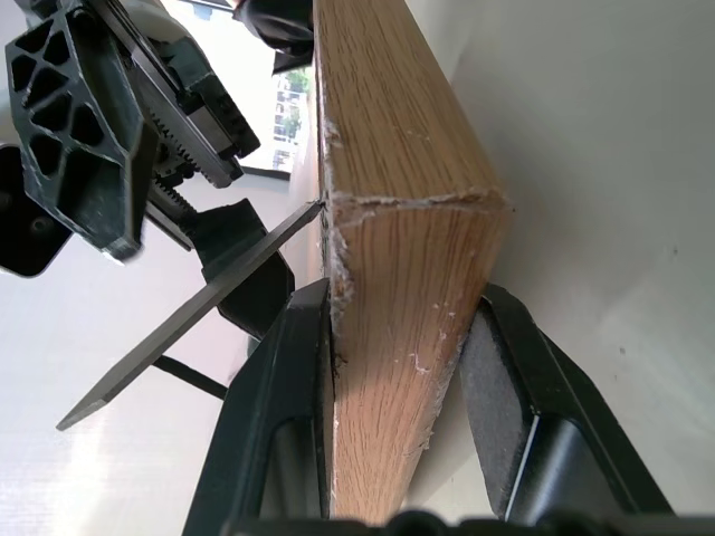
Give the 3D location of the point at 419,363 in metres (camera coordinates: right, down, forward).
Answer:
(0.013, 0.019, 0.091)

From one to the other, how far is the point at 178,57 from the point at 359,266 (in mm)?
115

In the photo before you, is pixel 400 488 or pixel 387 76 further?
pixel 400 488

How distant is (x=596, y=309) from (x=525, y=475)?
31mm

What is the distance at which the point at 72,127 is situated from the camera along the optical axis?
91mm

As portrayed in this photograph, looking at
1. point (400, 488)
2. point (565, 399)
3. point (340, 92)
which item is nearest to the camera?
point (565, 399)

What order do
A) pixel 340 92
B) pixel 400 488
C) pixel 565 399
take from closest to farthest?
pixel 565 399 → pixel 340 92 → pixel 400 488

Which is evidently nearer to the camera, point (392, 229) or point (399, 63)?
point (392, 229)

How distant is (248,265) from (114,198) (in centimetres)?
6.1

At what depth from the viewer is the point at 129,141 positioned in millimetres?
90

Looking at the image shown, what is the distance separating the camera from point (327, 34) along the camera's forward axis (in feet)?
0.354

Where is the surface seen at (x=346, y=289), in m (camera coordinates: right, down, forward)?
(-0.002, 0.003, 0.074)

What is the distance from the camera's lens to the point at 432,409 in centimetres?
11.3

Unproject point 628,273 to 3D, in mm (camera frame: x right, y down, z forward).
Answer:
(46, 1, 75)

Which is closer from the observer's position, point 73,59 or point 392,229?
point 392,229

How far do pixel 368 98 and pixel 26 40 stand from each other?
0.085 m

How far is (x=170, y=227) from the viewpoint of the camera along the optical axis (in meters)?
0.164

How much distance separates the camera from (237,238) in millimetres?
166

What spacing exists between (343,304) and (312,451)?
0.024m

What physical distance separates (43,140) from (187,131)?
56 millimetres

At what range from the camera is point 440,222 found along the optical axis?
70 millimetres

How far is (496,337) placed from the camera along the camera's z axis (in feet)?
0.240

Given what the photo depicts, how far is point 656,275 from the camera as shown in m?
0.072
